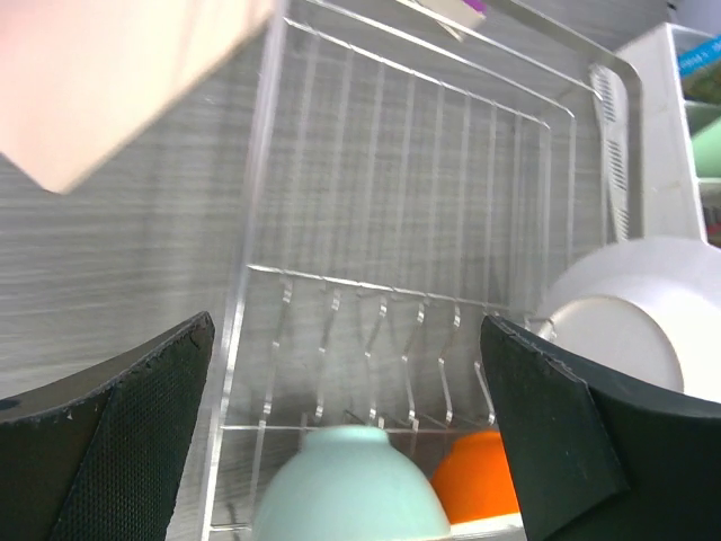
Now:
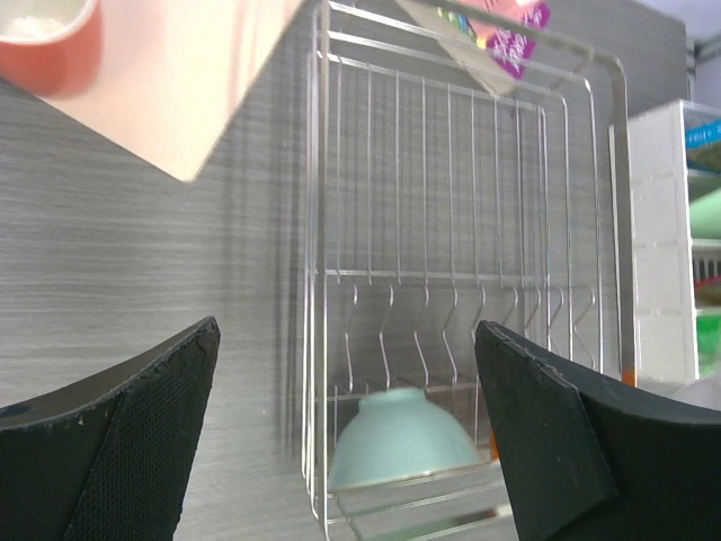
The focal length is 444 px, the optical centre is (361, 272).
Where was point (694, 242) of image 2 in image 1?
[699, 181]
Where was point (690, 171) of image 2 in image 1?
[686, 103]
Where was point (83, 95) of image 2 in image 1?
out of view
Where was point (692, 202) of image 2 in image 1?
[693, 136]
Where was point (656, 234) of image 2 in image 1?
[655, 178]
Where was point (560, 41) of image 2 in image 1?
out of view
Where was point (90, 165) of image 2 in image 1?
out of view
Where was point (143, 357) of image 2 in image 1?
on the gripper
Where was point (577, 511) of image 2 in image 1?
on the gripper
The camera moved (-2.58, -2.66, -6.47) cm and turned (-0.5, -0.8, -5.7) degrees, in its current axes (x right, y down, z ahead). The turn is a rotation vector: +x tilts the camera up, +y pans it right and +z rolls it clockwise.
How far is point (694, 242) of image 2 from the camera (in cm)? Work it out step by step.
Match in image 1: (699, 181)
Lens distortion: small
With the camera's turn undone = (699, 181) rotated by (0.5, 0.8, 5.7) degrees = (717, 211)
Disparity in y = 211 − 242 = -31 px
Pixels from centre = 211 − 272 = -61 px
Depth = (focal length × move down − pixels from centre × move ahead) / disparity = (444 × (-2.66) − (-61) × (-6.47)) / (-31) = (-1181.04 − 394.67) / (-31) = -1575.71 / (-31) = 50.8 cm
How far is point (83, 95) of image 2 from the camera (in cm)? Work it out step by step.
Match in image 1: out of view, so can't triangulate
Depth by eye ≈ 32.9 cm
